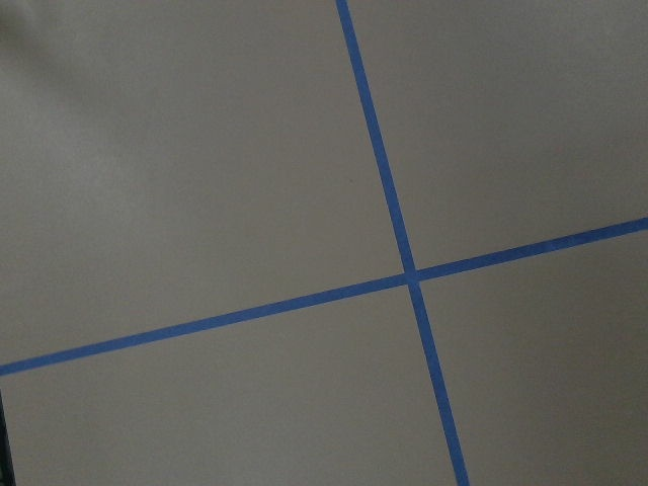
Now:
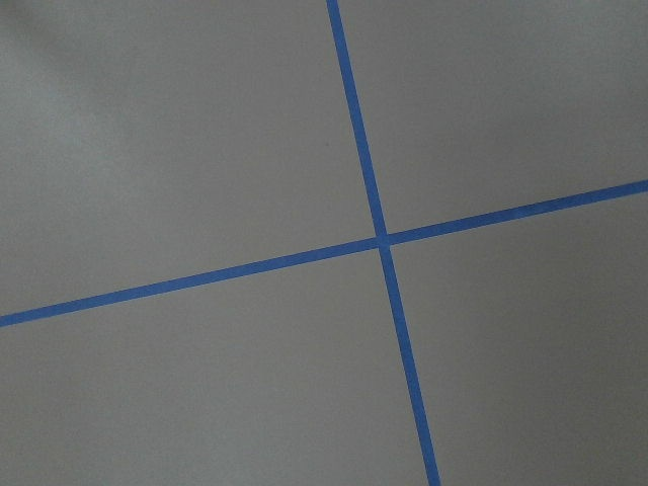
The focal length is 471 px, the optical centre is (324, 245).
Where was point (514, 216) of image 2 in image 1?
[548, 249]
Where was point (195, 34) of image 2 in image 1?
[216, 72]
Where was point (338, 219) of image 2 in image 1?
[365, 255]
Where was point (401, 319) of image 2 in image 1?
[433, 358]
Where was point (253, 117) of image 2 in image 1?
[275, 154]
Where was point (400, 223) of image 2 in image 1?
[429, 258]
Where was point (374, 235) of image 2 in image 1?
[402, 271]
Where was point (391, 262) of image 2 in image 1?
[421, 299]
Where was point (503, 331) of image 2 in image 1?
[541, 369]
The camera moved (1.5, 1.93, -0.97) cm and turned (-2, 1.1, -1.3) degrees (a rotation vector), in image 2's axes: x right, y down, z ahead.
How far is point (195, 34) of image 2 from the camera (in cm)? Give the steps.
Same point in image 1: (216, 72)
Lens distortion: small
Corrected for the turn = (216, 72) rotated by (2, -1.1, 1.3) degrees = (209, 50)
Disparity in y = 50 − 34 = 16 px
Pixels from centre = 50 − 245 = -195 px
Depth = (focal length × move down − pixels from centre × move ahead) / disparity = (471 × 1.93 − (-195) × (-0.97)) / 16 = (909.03 − 189.15) / 16 = 719.88 / 16 = 45.0 cm
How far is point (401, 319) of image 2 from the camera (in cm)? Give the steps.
Same point in image 1: (433, 358)
Lens distortion: small
Corrected for the turn = (433, 358) rotated by (2, -1.1, 1.3) degrees = (420, 343)
Disparity in y = 343 − 319 = 24 px
Pixels from centre = 343 − 245 = 98 px
Depth = (focal length × move down − pixels from centre × move ahead) / disparity = (471 × 1.93 − 98 × (-0.97)) / 24 = (909.03 − (-95.06)) / 24 = 1004.09 / 24 = 41.8 cm
